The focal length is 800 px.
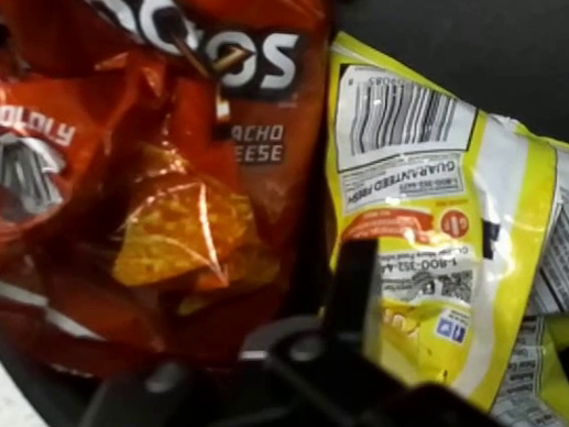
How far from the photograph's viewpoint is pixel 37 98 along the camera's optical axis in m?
0.22

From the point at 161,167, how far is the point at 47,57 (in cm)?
3.9

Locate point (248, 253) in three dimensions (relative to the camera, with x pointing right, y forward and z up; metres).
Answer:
(-0.009, 0.220, -0.010)

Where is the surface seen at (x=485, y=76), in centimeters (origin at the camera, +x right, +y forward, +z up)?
(6.5, 25.2, 4.4)

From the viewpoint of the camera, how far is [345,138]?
0.778 ft

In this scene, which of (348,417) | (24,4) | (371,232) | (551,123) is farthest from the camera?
(551,123)

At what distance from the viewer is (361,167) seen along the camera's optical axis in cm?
23.1

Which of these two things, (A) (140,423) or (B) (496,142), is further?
(B) (496,142)

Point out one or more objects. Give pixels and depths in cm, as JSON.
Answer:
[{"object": "yellow chip bag", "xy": [511, 229], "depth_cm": 20.3}]

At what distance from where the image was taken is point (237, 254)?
0.22 meters

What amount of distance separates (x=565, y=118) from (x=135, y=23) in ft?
0.45

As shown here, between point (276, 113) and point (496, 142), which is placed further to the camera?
point (276, 113)

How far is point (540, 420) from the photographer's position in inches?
8.62

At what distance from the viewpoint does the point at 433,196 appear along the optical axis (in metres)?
0.21

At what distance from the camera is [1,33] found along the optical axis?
0.743ft

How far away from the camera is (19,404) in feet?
0.98

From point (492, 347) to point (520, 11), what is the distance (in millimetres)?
112

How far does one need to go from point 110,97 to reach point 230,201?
1.61 inches
